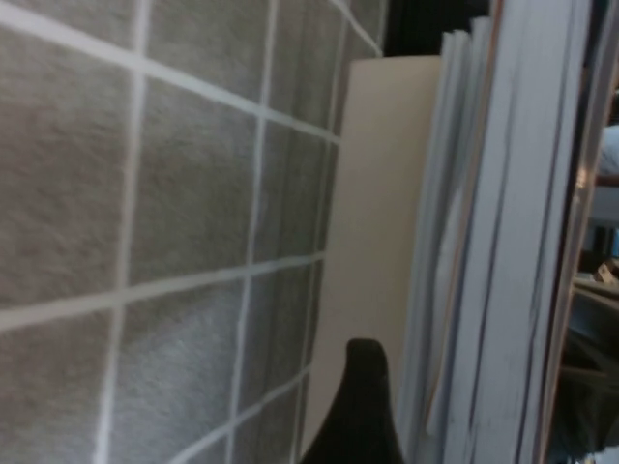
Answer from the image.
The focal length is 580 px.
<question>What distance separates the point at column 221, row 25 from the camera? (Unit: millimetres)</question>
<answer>It's roughly 144 mm from the lens.</answer>
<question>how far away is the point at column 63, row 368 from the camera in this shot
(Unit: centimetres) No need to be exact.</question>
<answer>Close to 11 cm.</answer>
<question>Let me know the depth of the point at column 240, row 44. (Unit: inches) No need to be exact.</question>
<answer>I'd say 6 in.</answer>
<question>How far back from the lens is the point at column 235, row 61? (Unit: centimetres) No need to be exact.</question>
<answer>It's roughly 15 cm from the lens.</answer>
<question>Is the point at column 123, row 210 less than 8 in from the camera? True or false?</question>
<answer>true</answer>
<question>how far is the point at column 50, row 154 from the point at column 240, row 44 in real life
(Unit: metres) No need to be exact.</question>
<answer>That's roughly 0.07 m.</answer>
